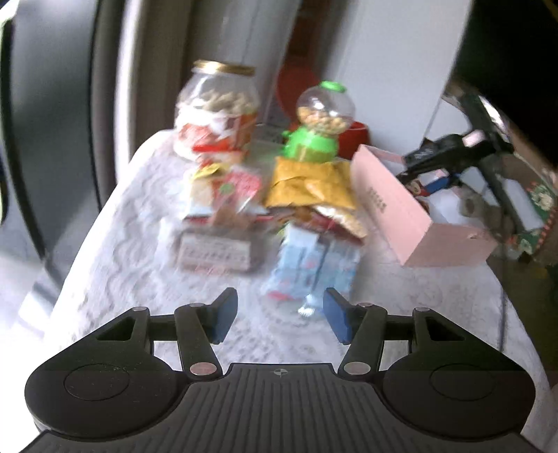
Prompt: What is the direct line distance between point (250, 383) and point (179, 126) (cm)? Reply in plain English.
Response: From point (250, 383) to point (179, 126) it is 33.8 centimeters.

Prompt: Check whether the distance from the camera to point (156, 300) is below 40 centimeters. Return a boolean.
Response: True

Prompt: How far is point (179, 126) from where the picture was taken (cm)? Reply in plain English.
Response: The z-distance from the camera to point (179, 126) is 31.4 centimeters.

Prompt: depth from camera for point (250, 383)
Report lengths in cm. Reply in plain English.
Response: Seen from the camera, point (250, 383) lies at a depth of 5.7 centimeters.

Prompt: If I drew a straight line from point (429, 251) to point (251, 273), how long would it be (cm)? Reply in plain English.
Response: The direct distance between point (429, 251) and point (251, 273) works out to 20.1 centimeters.

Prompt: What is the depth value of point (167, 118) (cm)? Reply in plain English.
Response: The estimated depth of point (167, 118) from the camera is 56.0 centimeters.

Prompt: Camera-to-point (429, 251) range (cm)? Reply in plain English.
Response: From where the picture was taken, point (429, 251) is about 26.3 centimeters away.

